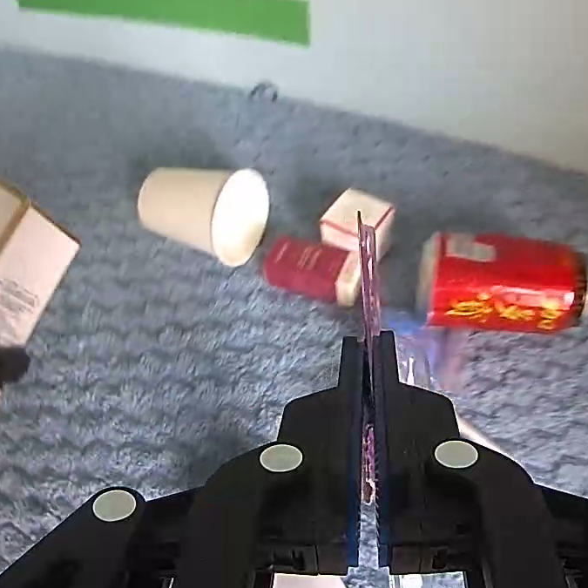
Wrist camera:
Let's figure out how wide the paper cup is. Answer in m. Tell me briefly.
Roughly 0.062 m.
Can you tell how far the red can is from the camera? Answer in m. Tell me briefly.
Around 0.329 m.
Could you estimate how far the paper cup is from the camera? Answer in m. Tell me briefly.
Approximately 0.365 m.
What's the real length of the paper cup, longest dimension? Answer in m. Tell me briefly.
I'd say 0.103 m.
